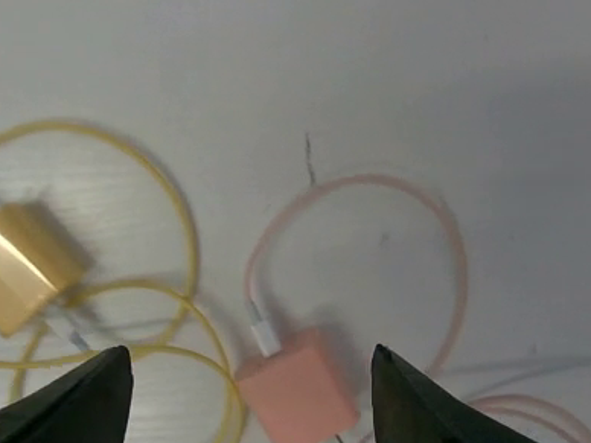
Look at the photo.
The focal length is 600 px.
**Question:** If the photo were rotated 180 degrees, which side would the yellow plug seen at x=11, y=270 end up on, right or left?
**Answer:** right

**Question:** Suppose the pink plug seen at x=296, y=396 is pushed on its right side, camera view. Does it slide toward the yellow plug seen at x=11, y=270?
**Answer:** yes

